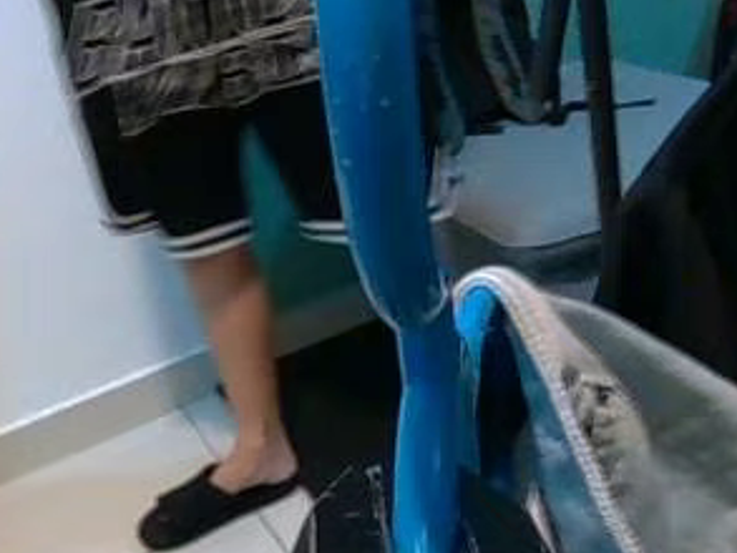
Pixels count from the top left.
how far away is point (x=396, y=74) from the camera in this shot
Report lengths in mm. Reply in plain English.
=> Point (x=396, y=74) has a depth from the camera of 72 millimetres.
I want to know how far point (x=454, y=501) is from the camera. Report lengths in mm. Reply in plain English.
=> From the lens, point (x=454, y=501) is about 81 millimetres away.
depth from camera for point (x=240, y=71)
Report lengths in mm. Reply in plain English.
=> From the viewpoint of this photo, point (x=240, y=71) is 1171 millimetres away.
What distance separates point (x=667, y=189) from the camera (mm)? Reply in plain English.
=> The estimated depth of point (x=667, y=189) from the camera is 386 millimetres.
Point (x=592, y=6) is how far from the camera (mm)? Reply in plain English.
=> Point (x=592, y=6) sits 642 millimetres from the camera.
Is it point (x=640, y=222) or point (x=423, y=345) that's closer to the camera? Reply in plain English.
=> Between point (x=423, y=345) and point (x=640, y=222), the nearer to the camera turns out to be point (x=423, y=345).
